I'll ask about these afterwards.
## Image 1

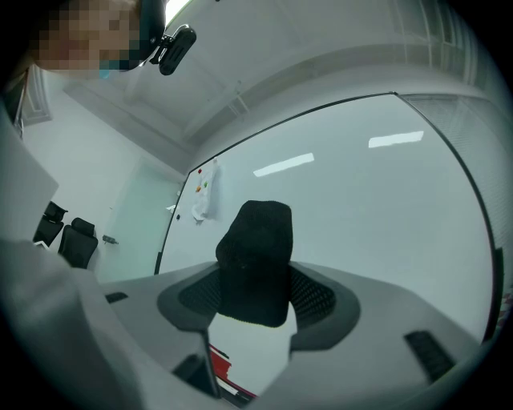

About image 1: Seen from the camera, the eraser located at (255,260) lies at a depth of 97 millimeters.
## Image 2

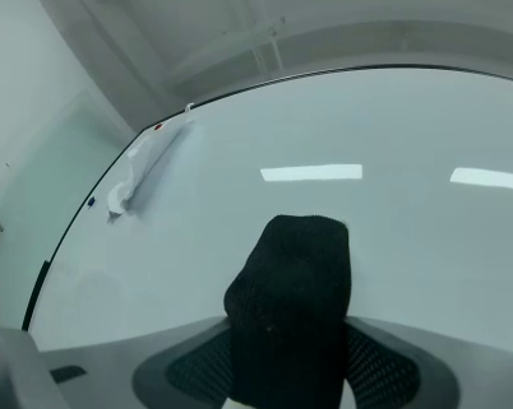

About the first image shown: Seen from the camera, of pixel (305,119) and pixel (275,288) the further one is pixel (305,119).
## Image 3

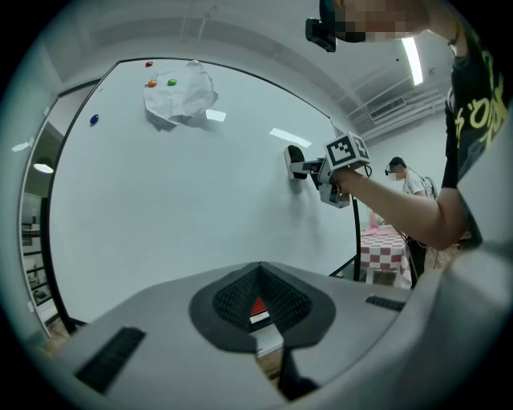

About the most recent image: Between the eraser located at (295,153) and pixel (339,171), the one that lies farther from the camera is the eraser located at (295,153).
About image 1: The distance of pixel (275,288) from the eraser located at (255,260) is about 30 millimeters.
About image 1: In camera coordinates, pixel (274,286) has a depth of 90 millimeters.
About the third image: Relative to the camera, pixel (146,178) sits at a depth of 187 millimeters.
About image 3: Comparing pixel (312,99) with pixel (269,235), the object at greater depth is pixel (312,99).
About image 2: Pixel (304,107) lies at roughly 285 millimeters from the camera.
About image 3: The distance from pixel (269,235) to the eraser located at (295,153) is 262 millimeters.
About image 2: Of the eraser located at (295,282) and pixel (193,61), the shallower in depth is the eraser located at (295,282).
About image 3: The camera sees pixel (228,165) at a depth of 274 millimeters.
